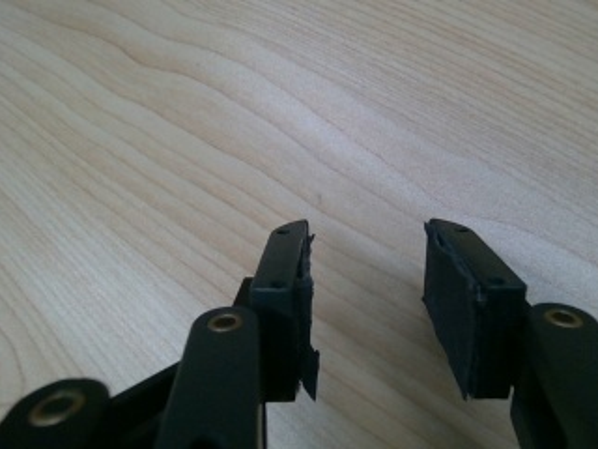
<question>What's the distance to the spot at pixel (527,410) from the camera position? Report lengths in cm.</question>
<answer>6.1 cm</answer>
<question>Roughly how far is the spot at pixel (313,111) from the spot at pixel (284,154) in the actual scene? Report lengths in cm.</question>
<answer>1.9 cm</answer>
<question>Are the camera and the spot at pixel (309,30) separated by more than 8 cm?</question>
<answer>yes</answer>
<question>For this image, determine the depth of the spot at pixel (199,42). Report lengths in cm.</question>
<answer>16.4 cm</answer>
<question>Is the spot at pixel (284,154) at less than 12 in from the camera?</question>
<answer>yes</answer>
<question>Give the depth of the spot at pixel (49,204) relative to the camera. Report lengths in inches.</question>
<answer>6.0 in</answer>
